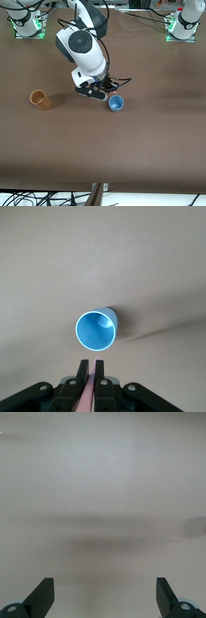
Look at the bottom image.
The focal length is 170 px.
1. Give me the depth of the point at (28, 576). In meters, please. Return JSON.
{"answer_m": 0.614}
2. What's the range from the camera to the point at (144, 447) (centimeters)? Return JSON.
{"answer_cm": 53.6}
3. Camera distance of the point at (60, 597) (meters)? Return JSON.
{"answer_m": 0.625}
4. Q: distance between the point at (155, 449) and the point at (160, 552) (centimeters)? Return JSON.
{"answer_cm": 34.6}
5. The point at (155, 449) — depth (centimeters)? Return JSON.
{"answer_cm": 53.7}
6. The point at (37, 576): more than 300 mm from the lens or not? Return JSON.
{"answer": true}
